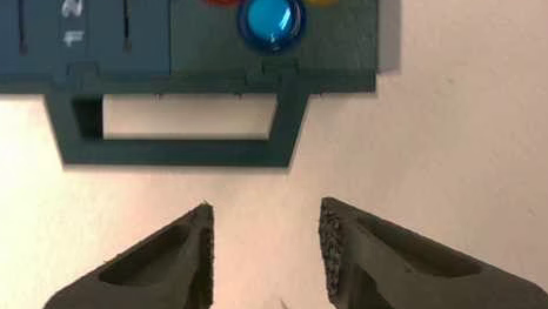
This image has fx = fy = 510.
Query: camera to the surface at column 220, row 173 distance pls
(in mm) Reply in plain English.
Result: The surface at column 220, row 173 appears at a camera distance of 336 millimeters.
Query: Check: the blue button near column 271, row 18 nearer than 100 millimeters to camera? True or false?
Result: false
Query: Which of the two, the surface at column 443, row 150 or the surface at column 54, row 40, is further from the camera? Reply in plain English.
Result: Of the pair the surface at column 443, row 150 and the surface at column 54, row 40, the one farther out is the surface at column 443, row 150.
